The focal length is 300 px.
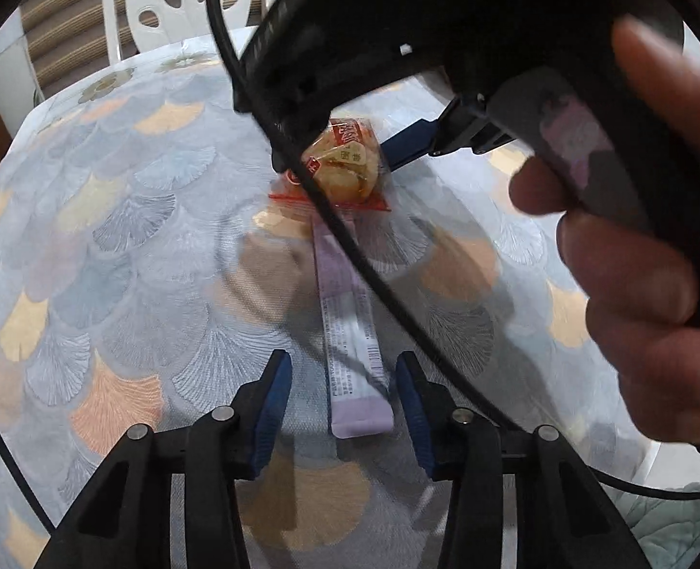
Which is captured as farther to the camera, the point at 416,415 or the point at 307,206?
the point at 307,206

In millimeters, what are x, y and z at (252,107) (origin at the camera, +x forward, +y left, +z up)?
(74, 29, 53)

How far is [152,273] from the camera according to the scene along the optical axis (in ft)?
0.396

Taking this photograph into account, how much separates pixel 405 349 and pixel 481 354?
0.139ft

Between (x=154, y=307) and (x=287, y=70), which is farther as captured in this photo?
(x=154, y=307)

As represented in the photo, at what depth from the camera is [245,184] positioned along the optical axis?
154 mm

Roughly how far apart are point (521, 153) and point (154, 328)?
32.3cm

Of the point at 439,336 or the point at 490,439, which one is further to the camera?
the point at 439,336

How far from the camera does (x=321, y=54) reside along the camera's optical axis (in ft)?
0.197

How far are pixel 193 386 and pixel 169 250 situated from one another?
2.68 inches

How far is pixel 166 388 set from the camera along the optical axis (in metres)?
0.102

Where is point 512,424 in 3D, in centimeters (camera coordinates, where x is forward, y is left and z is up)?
(12.2, -8.3, -7.1)

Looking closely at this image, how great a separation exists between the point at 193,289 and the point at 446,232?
5.50 inches

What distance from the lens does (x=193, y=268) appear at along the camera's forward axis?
0.127 meters

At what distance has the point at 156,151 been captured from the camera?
0.502 feet

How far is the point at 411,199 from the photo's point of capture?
6.79 inches

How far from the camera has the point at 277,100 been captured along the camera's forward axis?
79 millimetres
